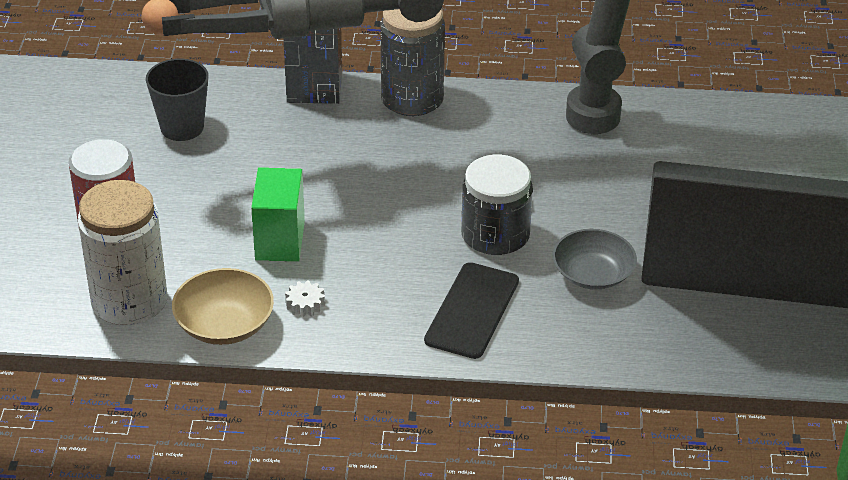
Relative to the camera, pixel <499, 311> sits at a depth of 2.10 m.
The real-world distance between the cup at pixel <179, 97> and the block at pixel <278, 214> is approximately 0.25 m.
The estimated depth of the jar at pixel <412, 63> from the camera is 2.32 m.
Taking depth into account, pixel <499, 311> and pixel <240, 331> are 0.30 m apart.
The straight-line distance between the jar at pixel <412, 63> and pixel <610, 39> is 0.25 m.
